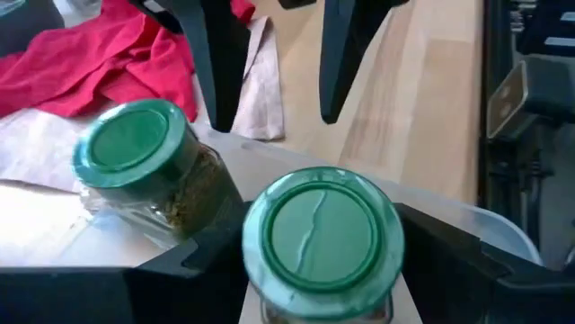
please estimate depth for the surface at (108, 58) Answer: Its depth is about 0.307 m.
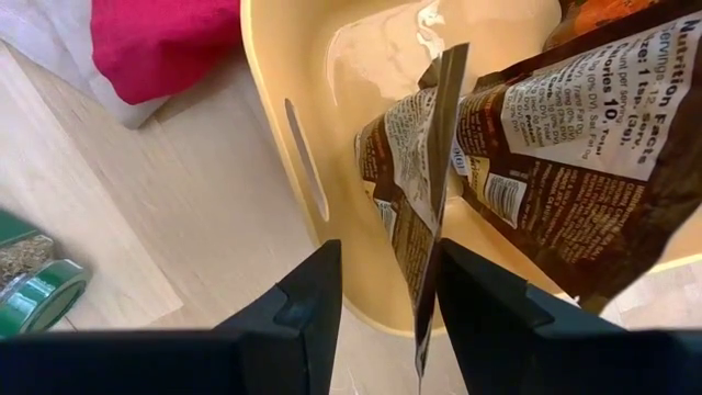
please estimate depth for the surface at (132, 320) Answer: Its depth is about 0.217 m.
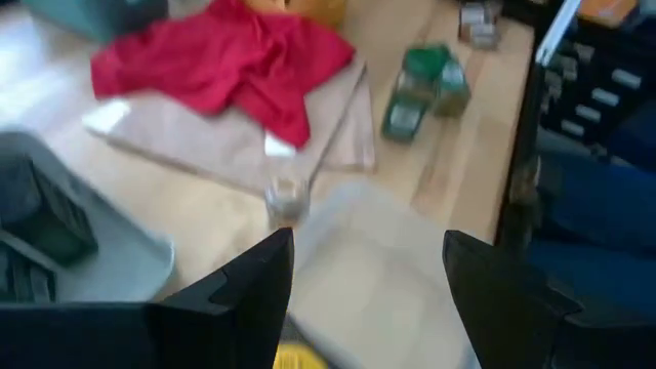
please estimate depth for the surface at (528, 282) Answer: Its depth is about 0.068 m.
